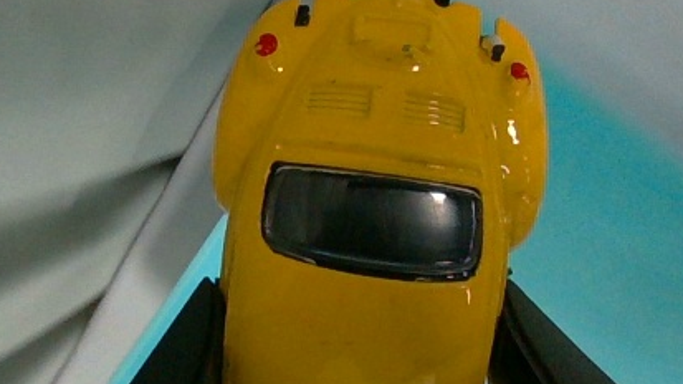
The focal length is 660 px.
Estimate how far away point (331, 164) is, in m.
0.08
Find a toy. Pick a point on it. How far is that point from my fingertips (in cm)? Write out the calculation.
Where the fingertips would meet: at (340, 286), depth ~ 10.2 cm
Toy: at (379, 154), depth ~ 8.1 cm
Forward = object depth - fingertip depth = 8.1 - 10.2 = -2.1 cm
Right of the fingertips ~ 0.3 cm
Down from the fingertips ~ -2.0 cm
Distance = sqrt(forward**2 + right**2 + down**2) = sqrt((-2.1)**2 + 0.3**2 + (-2.0)**2) = 2.9 cm
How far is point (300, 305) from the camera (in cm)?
8.1
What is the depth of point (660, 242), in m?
0.29
